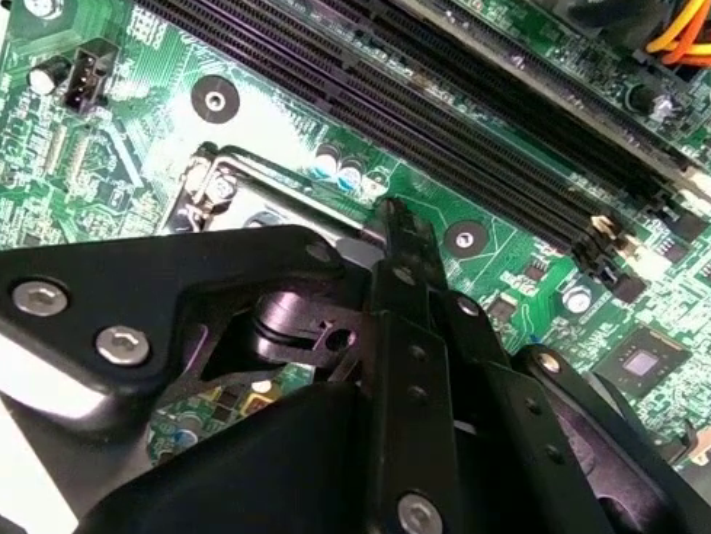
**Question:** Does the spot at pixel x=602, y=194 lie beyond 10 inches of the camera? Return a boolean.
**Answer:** false

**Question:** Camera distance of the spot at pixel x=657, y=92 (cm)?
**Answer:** 13.0

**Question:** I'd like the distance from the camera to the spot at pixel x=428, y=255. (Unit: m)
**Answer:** 0.141

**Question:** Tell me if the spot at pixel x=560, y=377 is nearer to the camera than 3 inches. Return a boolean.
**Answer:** false

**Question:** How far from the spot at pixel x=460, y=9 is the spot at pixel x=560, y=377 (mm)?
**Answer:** 81

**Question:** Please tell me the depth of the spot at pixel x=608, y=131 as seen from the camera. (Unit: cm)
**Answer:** 11.8

